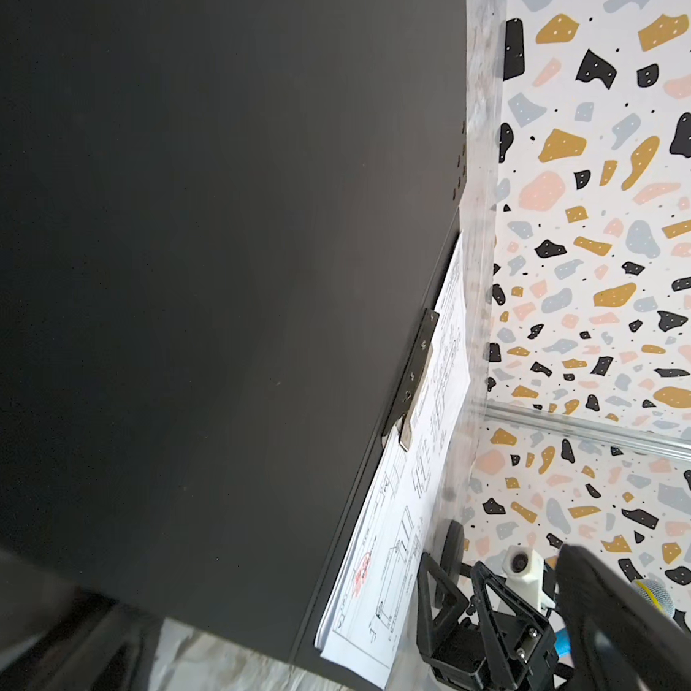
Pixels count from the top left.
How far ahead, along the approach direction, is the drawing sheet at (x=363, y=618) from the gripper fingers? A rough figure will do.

9 cm

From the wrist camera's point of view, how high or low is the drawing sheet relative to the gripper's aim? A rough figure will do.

17 cm down

